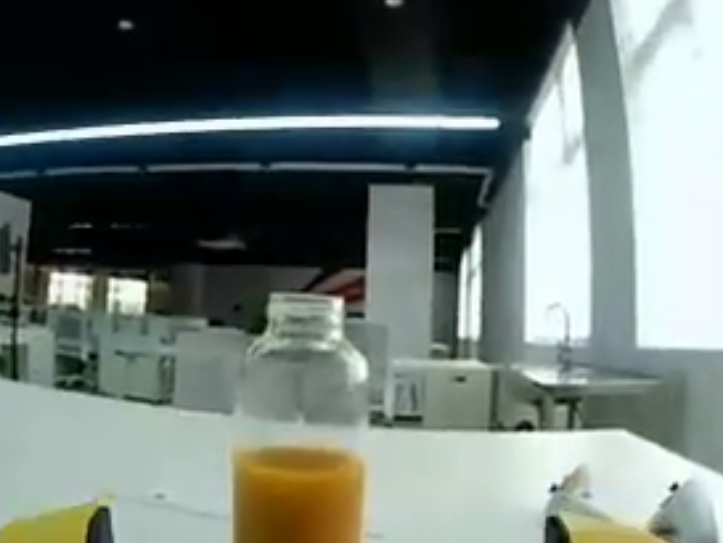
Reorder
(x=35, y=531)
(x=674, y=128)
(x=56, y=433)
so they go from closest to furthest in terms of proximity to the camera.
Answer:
(x=35, y=531), (x=56, y=433), (x=674, y=128)

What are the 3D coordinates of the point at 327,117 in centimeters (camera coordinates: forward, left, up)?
(408.2, 25.3, 114.5)

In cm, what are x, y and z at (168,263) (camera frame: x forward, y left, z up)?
(517.8, 185.1, 6.7)

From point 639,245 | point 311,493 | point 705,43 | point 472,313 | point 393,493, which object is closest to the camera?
point 311,493

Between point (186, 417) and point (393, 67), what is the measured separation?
307.0cm

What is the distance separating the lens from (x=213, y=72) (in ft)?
11.986

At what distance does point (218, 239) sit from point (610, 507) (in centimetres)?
506.1

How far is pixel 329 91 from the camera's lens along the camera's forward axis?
154.69 inches

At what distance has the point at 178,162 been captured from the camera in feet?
16.698

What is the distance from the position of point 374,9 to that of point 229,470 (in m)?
2.894

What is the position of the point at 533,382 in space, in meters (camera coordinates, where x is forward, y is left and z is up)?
(1.660, -0.532, -0.346)

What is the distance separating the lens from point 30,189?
510.5 centimetres

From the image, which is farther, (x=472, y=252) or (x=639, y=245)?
(x=472, y=252)

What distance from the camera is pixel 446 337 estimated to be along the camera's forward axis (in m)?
5.531

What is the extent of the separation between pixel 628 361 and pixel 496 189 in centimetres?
354.2

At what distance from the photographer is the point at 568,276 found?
3116mm

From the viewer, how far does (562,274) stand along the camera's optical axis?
10.674ft

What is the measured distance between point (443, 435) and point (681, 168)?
4.074ft

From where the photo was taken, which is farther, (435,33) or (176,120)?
(176,120)

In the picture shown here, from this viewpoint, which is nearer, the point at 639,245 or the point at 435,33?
the point at 639,245

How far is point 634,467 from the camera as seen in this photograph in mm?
717

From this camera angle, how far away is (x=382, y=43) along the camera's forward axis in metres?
3.322

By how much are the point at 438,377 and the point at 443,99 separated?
83.35 inches
